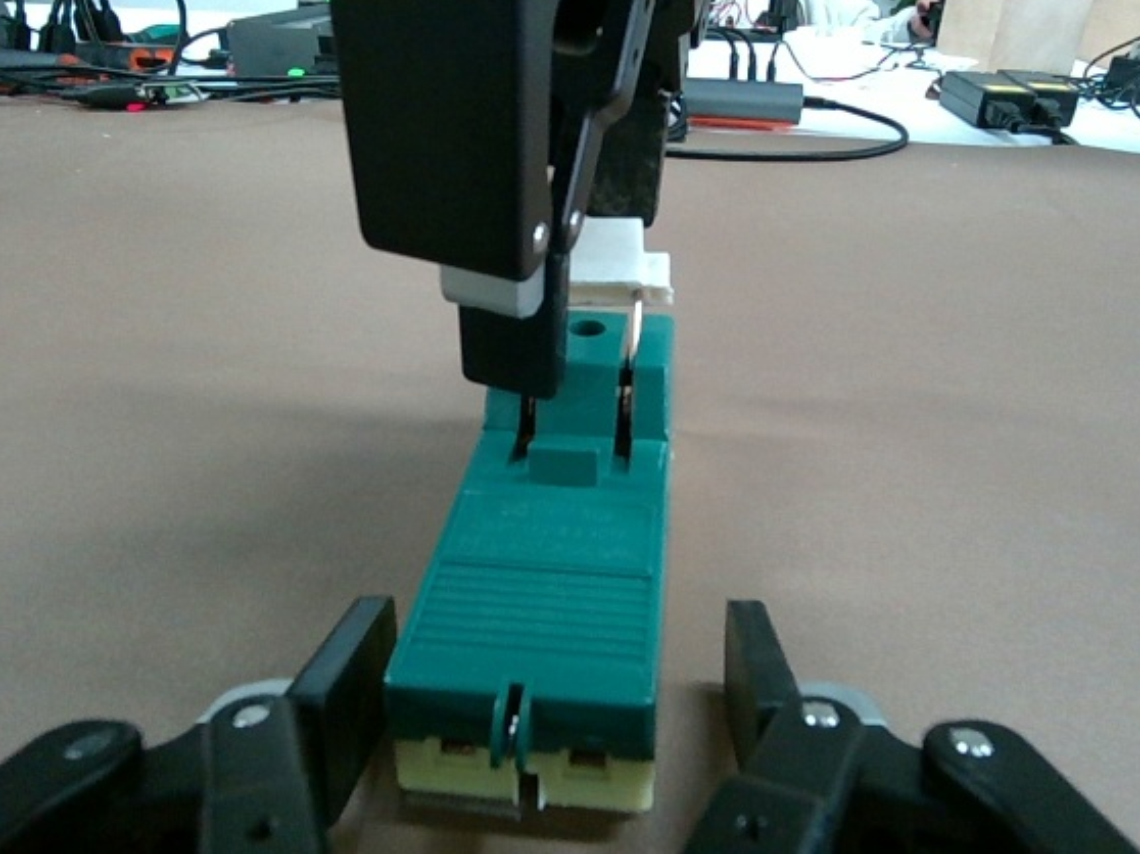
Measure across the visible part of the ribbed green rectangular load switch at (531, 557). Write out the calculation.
True span ≈ 4.2 cm
Edge pixels: (436, 552), (663, 564)
Span in pixels = sqrt((663 - 436)^2 + (564 - 552)^2) = 227 px
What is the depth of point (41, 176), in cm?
44.4
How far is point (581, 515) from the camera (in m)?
0.16
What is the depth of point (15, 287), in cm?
31.5
